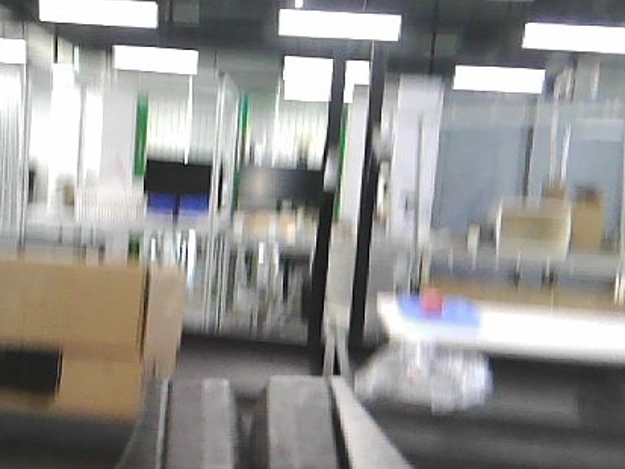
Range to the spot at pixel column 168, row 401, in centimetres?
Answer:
9.5 cm
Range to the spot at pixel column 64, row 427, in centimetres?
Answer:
100.4 cm
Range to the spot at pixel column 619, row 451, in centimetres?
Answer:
104.2 cm
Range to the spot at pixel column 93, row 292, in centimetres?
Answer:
98.7 cm
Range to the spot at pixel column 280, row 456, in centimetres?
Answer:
8.8 cm
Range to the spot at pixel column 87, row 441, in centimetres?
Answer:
100.5 cm
